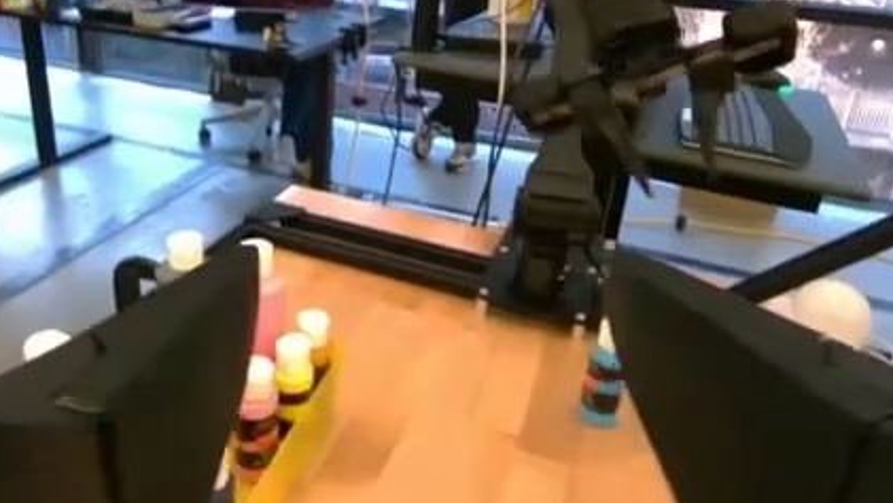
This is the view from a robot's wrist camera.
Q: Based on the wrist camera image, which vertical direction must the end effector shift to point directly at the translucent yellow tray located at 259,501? down
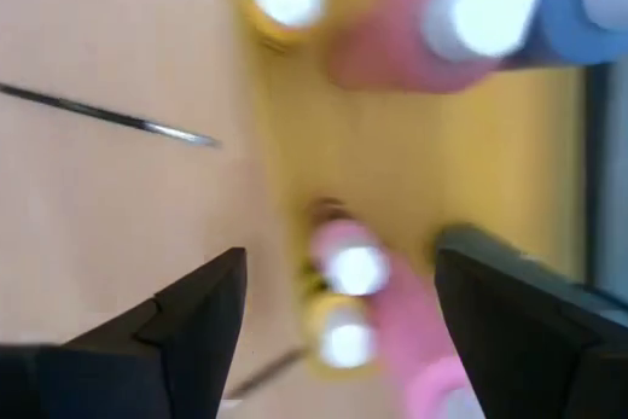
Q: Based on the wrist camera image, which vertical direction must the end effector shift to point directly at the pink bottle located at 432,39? up
